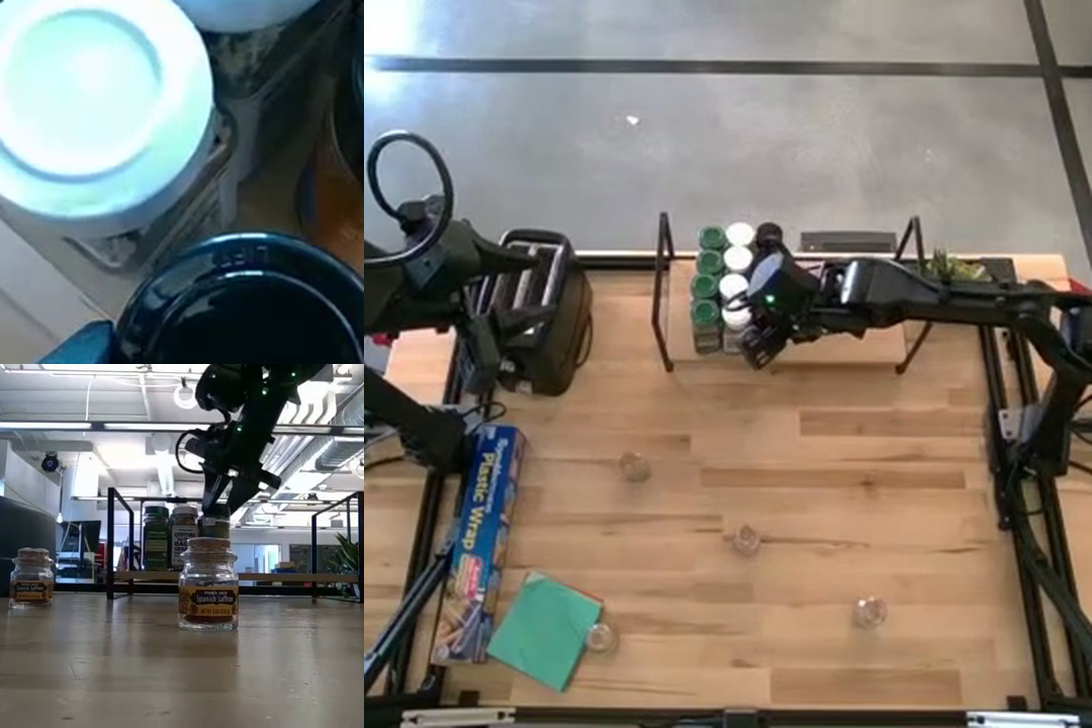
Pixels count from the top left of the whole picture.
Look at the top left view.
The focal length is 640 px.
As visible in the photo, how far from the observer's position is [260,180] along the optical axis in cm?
21.9

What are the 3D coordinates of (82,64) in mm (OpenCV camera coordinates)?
(-17, -20, 111)

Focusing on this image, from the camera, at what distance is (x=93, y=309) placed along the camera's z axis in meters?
0.250

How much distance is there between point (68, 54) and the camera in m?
0.112

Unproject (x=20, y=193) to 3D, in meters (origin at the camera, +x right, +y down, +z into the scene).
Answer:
(-0.027, 0.002, 0.107)

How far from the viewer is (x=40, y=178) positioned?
4.21 inches

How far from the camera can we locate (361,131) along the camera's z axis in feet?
0.358

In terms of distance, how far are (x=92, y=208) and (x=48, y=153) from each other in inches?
0.47

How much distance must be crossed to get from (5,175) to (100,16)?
32 mm

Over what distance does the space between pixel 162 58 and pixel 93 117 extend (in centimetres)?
1.5

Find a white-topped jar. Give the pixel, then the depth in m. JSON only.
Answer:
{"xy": [84, 80], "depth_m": 0.110}

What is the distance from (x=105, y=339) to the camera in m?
0.096

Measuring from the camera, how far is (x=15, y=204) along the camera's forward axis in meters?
0.107

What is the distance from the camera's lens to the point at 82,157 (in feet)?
0.349

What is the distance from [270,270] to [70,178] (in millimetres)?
36
